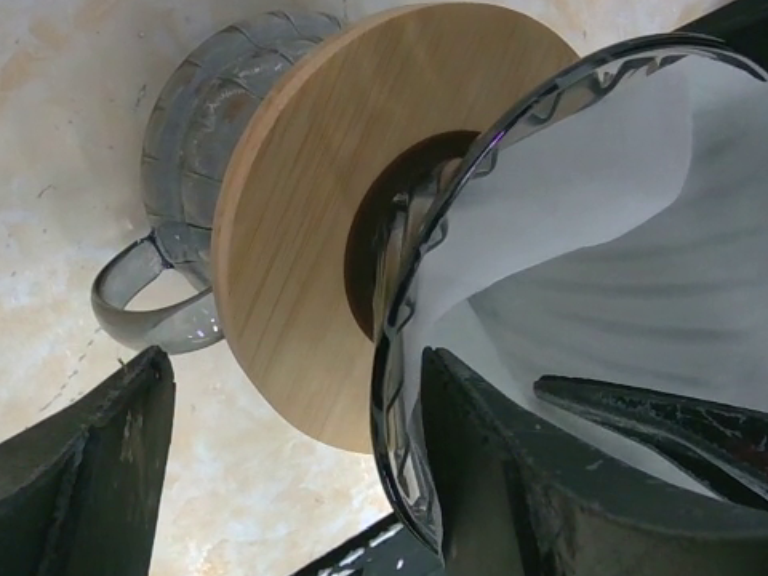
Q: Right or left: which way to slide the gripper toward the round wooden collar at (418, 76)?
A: Should be right.
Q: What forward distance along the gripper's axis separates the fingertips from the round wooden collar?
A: 5.8 cm.
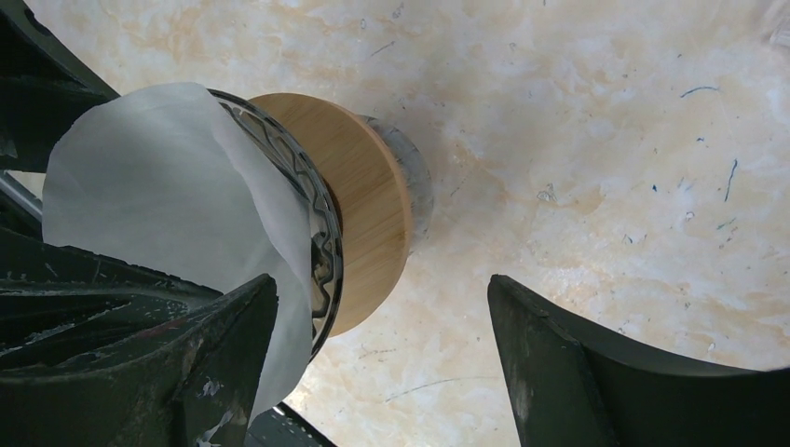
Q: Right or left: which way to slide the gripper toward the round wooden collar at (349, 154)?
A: Should be left.
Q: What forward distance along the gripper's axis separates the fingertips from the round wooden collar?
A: 5.8 cm.
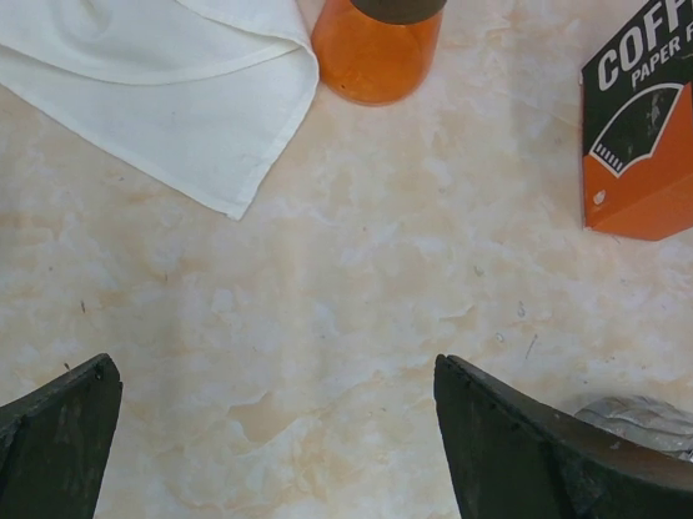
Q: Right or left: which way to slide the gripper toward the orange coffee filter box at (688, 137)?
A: Should be right.
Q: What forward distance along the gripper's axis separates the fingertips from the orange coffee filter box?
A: 17.9 cm.
